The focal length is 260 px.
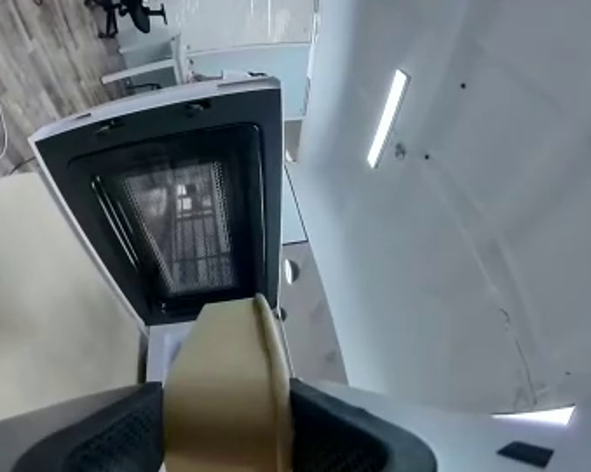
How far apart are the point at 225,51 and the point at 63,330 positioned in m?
3.64

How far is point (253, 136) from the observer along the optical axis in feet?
0.80

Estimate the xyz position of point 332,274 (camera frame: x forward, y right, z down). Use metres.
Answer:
(3.771, 0.522, 0.533)

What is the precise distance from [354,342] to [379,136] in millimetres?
2518

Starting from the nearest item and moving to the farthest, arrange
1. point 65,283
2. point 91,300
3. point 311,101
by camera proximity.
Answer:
1. point 65,283
2. point 91,300
3. point 311,101

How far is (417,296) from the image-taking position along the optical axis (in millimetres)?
3723

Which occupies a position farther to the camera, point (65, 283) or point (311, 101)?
point (311, 101)

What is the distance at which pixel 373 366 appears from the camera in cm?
314.6

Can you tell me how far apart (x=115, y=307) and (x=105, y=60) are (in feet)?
9.16

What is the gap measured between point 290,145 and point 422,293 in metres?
2.99

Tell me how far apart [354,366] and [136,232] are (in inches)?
133.05

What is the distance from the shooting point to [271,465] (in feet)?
0.24

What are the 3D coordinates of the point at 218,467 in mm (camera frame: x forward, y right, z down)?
(73, -22, 85)

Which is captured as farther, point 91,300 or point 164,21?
point 164,21

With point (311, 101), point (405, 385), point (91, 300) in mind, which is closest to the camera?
point (91, 300)

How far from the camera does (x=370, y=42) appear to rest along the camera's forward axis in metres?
3.30

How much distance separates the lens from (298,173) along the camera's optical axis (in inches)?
187.51

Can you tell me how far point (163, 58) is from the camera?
8.128 feet

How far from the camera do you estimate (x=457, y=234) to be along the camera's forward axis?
314.6 centimetres

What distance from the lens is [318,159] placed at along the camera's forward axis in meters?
4.74

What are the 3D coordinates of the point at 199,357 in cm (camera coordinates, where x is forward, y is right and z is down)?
(9.0, -3.5, 4.8)

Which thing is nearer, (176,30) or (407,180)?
(176,30)

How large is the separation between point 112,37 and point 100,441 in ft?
11.08
